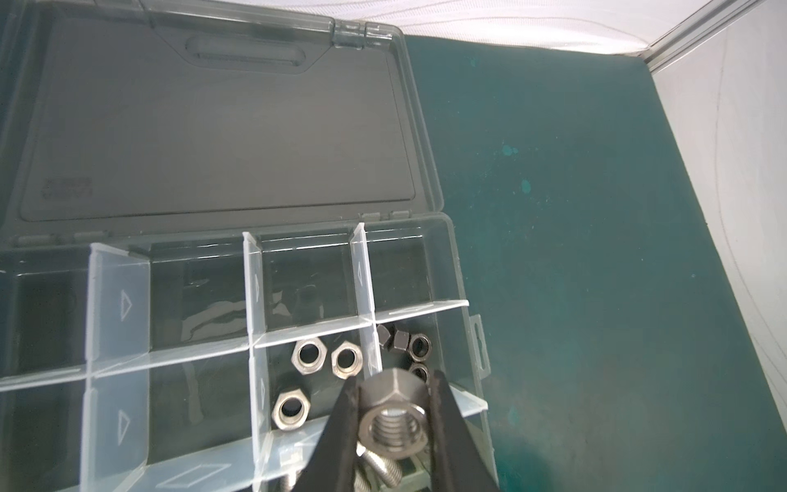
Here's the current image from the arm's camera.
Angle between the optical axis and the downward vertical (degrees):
20 deg
